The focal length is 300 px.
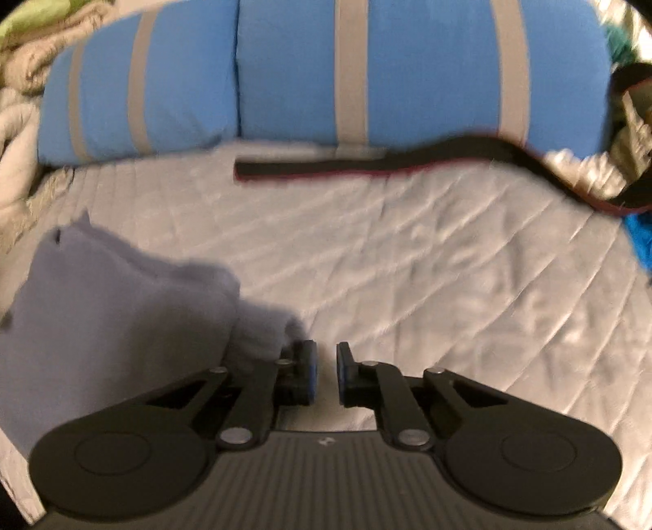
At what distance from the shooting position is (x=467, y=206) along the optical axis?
11.01 inches

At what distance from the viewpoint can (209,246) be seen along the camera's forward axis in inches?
11.45

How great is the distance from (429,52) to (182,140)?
41.5cm

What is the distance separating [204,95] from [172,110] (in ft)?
0.218

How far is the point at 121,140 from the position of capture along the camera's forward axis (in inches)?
18.15

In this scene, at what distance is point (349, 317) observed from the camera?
0.213 metres

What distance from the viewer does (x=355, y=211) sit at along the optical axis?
31.3 cm

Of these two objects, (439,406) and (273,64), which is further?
(273,64)

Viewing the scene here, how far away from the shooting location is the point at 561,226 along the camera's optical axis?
24.9cm

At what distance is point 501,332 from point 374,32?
381 mm

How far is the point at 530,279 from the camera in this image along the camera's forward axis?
0.697 ft

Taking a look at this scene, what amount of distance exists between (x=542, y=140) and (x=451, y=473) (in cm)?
43.3

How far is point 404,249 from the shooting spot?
262 mm

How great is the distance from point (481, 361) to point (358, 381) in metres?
0.114

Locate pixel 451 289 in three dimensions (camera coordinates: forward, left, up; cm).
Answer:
(21.6, -9.6, -1.0)

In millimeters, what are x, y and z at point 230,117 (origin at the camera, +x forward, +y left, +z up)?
(433, 154, 260)

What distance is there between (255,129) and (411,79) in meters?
0.246

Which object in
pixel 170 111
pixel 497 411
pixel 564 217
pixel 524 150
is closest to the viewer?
pixel 497 411

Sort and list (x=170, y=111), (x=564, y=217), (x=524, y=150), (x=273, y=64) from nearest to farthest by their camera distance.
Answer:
(x=564, y=217)
(x=524, y=150)
(x=273, y=64)
(x=170, y=111)

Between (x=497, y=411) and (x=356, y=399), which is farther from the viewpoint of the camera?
(x=356, y=399)

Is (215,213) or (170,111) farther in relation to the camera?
(170,111)

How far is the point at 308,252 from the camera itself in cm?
27.1

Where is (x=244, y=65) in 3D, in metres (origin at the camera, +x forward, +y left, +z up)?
(0.371, 0.122, 0.321)
